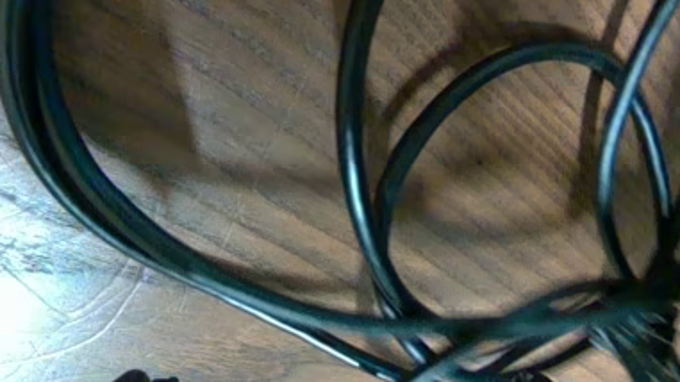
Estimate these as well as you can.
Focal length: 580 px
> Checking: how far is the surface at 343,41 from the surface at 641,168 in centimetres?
Approximately 10.5 centimetres.
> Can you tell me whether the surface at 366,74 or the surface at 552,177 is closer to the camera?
Should be the surface at 366,74.
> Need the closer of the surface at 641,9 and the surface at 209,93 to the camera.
It looks like the surface at 209,93 is nearer.
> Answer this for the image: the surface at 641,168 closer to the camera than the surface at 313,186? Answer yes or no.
No
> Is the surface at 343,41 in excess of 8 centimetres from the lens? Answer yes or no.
Yes
